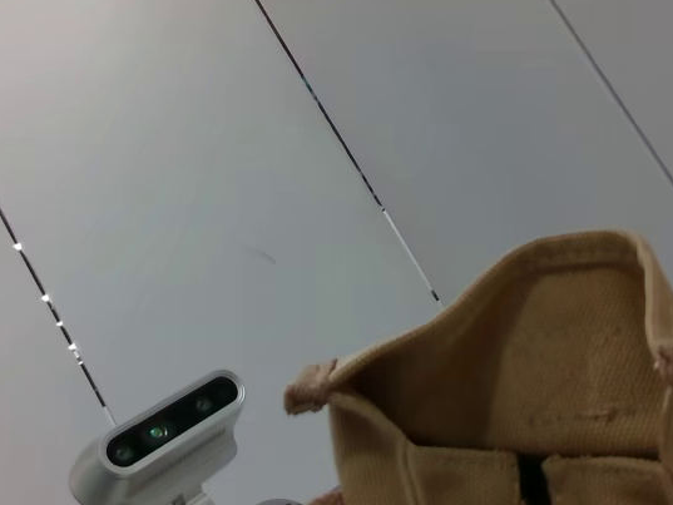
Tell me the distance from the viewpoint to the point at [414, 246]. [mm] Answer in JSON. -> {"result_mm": 901}
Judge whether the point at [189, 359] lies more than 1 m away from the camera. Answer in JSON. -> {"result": false}
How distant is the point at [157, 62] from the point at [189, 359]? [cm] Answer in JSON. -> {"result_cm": 35.8}
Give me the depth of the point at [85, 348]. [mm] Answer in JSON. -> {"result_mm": 767}
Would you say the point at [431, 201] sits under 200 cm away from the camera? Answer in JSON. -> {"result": true}
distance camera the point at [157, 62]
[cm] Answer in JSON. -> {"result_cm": 90.2}
